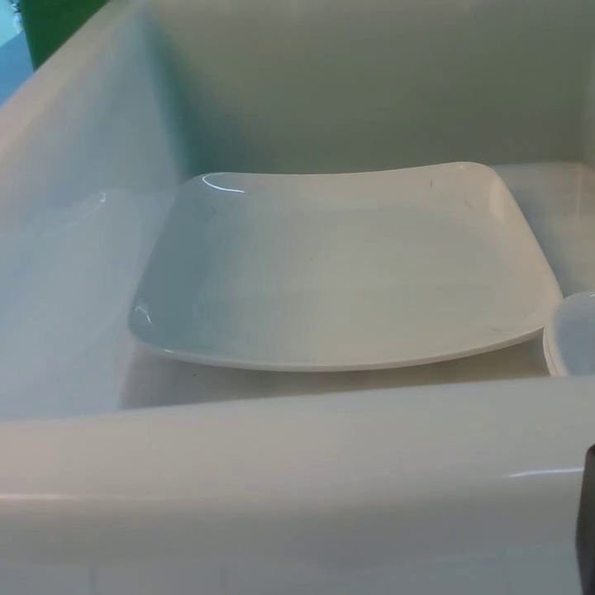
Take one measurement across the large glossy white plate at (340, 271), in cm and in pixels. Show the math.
True size ≈ 24.0 cm
Opposite edges: (142, 277), (545, 260)
Size in the image = √((545 − 142)² + (277 − 260)²) = 403 px
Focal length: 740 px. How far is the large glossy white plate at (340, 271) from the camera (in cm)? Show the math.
Distance from the camera = focal length × true size / size in the image = 740 × 24.0 / 403 = 44.1 cm
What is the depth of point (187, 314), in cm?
42.1
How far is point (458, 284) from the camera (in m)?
0.448
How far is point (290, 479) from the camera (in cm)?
13.4
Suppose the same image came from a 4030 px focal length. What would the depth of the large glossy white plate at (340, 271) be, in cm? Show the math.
Distance from the camera = focal length × true size / size in the image = 4030 × 24.0 / 403 = 240.0 cm
